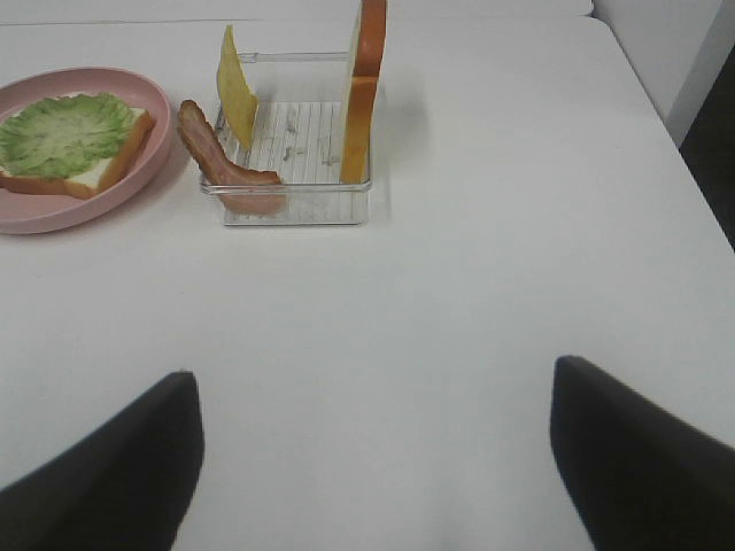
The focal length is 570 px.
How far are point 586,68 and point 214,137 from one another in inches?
15.81

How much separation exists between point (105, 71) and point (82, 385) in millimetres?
333

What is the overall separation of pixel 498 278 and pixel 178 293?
0.242 m

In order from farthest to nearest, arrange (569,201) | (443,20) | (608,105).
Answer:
(443,20)
(608,105)
(569,201)

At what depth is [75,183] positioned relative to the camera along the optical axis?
1.571ft

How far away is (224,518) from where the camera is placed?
33.0 centimetres

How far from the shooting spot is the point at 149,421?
94 mm

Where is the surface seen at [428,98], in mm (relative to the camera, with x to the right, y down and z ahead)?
(62, -160, 586)

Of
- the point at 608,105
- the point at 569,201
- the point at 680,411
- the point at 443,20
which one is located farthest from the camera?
the point at 443,20

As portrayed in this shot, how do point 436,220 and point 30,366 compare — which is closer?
point 30,366

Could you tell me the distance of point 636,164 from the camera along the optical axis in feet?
1.695

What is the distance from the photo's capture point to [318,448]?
0.354 meters

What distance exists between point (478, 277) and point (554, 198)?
4.43 inches

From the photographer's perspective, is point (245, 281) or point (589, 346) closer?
point (589, 346)

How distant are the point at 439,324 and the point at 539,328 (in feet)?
0.230

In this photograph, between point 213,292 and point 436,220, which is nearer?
point 213,292

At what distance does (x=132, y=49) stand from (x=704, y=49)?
0.576 m

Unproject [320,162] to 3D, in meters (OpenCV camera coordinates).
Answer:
(-0.043, -0.085, 0.527)

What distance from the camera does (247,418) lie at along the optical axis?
36.8 cm

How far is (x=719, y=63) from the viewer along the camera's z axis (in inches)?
19.90

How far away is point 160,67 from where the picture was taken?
2.057ft

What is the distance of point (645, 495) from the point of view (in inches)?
3.35

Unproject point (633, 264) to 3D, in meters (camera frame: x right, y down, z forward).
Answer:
(0.203, 0.007, 0.443)
